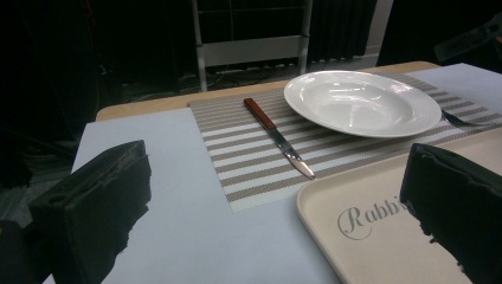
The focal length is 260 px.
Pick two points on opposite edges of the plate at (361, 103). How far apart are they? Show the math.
Physical size ~ 20.6 cm
Edge pixels: (284, 91), (439, 117)
Size in the image = sqrt((439 - 284)**2 + (117 - 91)**2) = 157 px
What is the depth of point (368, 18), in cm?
235.0
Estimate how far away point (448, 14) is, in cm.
108.5
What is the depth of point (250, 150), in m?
0.325
